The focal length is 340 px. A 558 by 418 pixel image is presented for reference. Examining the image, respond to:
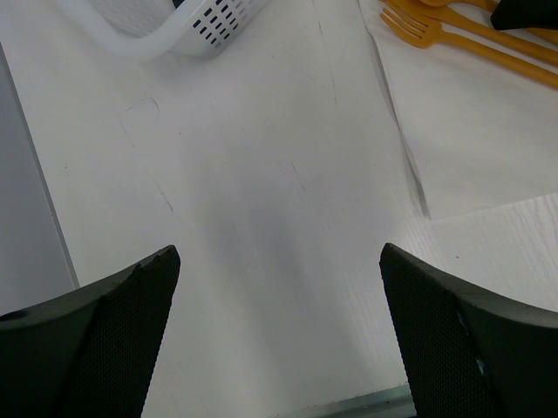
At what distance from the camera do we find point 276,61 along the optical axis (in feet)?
0.95

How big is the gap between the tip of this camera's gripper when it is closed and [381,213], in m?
0.15

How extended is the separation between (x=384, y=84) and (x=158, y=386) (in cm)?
33.9

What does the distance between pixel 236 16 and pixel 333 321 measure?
0.26 m

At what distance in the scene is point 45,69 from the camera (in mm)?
351

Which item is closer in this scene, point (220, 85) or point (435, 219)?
point (435, 219)

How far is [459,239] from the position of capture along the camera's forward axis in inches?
10.13

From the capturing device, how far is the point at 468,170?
0.25 m

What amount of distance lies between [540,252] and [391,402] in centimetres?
16.2

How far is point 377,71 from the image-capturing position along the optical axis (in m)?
0.27

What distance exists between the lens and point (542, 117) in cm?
24.1

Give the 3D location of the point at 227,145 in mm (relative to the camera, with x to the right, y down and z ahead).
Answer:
(-48, -59, 303)

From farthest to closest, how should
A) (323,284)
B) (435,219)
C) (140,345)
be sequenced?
(323,284)
(435,219)
(140,345)

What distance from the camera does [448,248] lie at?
0.26 metres

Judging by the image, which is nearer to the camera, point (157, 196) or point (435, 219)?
point (435, 219)

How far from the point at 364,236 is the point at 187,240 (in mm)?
160

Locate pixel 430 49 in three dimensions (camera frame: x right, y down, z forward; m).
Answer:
(0.113, -0.124, 0.258)

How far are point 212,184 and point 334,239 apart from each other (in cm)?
11.9

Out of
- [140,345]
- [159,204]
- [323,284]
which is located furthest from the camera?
[159,204]

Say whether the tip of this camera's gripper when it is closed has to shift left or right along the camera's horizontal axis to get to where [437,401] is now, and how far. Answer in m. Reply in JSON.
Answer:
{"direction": "right", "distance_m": 0.046}

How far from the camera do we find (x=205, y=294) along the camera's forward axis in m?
0.31

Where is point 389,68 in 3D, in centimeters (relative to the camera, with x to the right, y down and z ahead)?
(8.4, -11.2, 26.5)

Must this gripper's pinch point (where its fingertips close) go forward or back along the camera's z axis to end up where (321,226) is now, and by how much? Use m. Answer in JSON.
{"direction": "forward", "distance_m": 0.134}

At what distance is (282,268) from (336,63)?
177 mm

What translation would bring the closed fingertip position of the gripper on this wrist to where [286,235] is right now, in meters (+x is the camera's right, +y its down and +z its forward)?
(0.006, 0.003, 0.142)

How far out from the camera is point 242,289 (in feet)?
0.99

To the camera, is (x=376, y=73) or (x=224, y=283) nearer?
(x=376, y=73)
